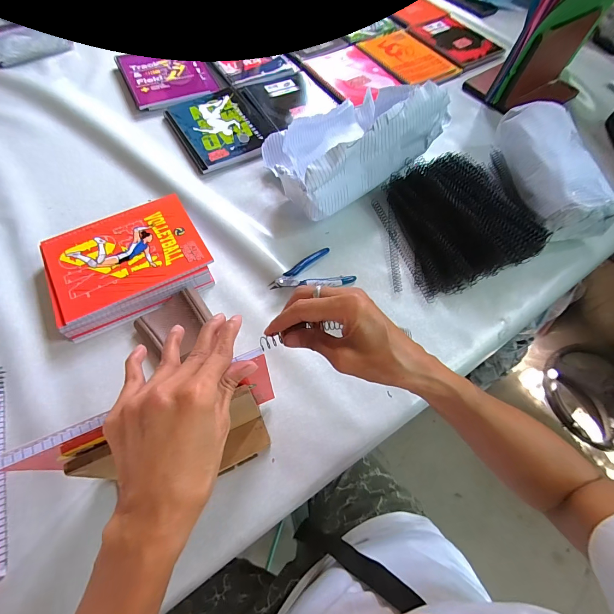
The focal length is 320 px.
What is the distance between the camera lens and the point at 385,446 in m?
1.192

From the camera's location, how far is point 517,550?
3.307 ft

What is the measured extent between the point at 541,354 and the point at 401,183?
1.235 m

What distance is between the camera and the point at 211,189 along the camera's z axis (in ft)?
1.841

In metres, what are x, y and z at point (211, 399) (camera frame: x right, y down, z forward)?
(-0.062, 0.060, 0.210)

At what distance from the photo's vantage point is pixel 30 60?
0.734m

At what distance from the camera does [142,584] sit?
18.1 centimetres

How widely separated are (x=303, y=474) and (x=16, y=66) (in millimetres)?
1049

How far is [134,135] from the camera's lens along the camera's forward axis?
62.5cm

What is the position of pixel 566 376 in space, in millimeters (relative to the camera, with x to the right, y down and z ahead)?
(1098, 292, 1356)

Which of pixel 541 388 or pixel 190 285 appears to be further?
pixel 541 388

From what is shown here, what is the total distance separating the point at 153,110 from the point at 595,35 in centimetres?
115.6

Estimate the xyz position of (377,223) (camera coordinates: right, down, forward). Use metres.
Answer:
(0.118, -0.141, 0.540)

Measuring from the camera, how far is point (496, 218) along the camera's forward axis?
0.478 meters

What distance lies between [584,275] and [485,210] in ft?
0.742

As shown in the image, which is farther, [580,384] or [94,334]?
[580,384]

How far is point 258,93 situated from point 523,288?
637 millimetres

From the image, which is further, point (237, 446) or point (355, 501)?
point (355, 501)

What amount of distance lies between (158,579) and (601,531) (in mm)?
286

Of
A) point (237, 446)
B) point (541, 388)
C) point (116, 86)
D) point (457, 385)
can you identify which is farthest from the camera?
point (541, 388)

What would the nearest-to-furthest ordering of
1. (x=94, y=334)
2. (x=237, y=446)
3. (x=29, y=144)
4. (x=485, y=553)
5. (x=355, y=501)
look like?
(x=237, y=446) < (x=94, y=334) < (x=355, y=501) < (x=29, y=144) < (x=485, y=553)

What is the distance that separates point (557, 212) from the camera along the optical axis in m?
0.481

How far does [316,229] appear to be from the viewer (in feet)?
1.765
